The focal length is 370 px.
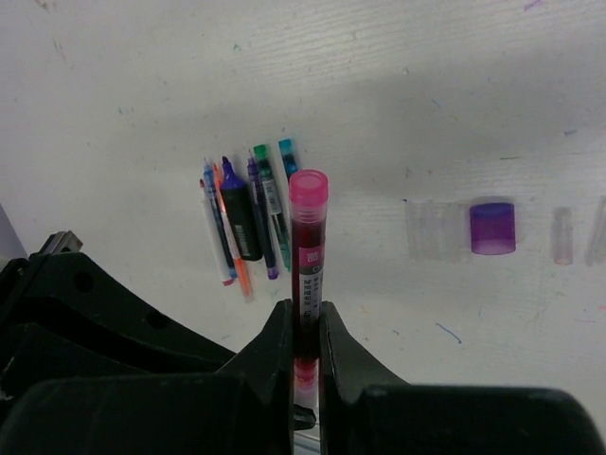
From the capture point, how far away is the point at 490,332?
282mm

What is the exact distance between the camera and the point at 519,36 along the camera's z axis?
7.91 inches

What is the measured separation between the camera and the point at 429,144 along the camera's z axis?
24.6 cm

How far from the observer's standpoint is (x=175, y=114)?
33.6cm

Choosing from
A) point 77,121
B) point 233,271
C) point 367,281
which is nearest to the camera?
point 367,281

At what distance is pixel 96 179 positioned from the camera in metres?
0.43

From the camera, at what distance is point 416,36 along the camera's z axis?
0.733ft

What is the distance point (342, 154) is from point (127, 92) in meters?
0.23

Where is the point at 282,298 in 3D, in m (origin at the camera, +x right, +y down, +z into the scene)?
(-0.028, 0.064, 0.370)

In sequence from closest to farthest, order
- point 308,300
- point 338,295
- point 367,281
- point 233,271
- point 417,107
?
point 308,300 < point 417,107 < point 367,281 < point 338,295 < point 233,271

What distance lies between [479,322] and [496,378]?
0.179 ft

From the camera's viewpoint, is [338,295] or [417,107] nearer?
[417,107]

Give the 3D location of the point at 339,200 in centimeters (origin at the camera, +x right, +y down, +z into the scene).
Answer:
(2.3, -2.6, 29.5)

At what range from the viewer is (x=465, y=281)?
27.4 cm

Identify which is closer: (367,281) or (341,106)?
(341,106)

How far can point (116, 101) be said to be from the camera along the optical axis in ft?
1.20

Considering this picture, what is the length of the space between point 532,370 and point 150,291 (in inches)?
16.76

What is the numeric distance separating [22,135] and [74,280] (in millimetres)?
462

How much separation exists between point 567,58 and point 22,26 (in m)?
0.49

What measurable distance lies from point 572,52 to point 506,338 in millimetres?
194

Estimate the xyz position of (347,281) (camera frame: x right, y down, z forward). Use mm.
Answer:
(32, 41, 325)

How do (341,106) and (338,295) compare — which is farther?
(338,295)

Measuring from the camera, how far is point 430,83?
0.23 metres
